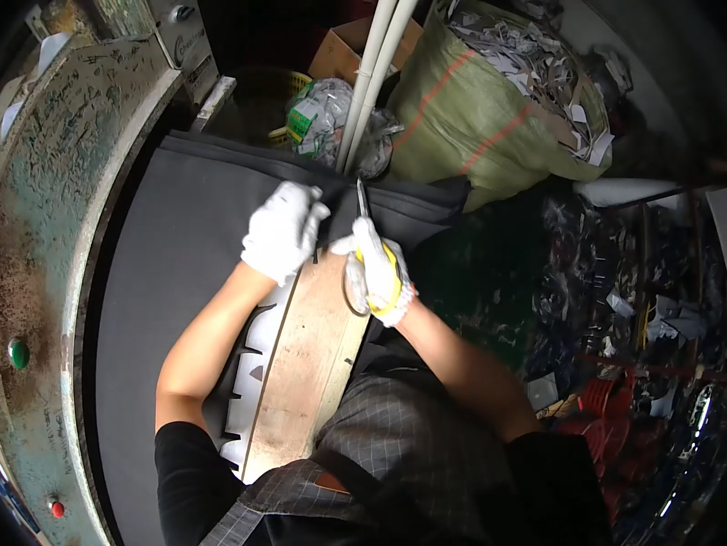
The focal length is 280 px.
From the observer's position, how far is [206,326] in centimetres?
30.0

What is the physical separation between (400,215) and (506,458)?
0.339 meters

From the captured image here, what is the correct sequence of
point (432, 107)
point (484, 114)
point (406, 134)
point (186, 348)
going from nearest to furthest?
point (186, 348) → point (484, 114) → point (432, 107) → point (406, 134)

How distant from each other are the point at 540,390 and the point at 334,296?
6.042ft

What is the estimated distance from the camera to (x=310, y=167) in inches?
15.51

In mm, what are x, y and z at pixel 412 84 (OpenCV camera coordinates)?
(169, -667, 811)

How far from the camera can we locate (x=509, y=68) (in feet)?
1.982

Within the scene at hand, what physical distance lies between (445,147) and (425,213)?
57.1cm

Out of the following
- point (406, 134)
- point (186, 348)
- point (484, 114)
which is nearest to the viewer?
point (186, 348)

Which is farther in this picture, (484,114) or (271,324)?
(484,114)

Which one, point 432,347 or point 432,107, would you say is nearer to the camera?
point 432,347

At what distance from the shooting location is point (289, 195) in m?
0.307

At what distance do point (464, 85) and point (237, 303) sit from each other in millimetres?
770

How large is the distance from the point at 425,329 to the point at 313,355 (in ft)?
0.628

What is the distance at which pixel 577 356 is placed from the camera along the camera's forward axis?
1.705m

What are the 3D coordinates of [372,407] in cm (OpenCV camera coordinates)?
(1.1, 17.2, 32.8)

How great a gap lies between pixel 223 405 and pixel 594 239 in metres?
2.396

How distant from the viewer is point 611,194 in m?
1.452

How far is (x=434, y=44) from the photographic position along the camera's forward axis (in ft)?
1.995

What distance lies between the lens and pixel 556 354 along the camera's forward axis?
63.38 inches

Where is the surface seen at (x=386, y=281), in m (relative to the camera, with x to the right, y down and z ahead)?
(0.027, 0.010, 0.326)

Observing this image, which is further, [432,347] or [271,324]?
[271,324]

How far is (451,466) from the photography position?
199 mm
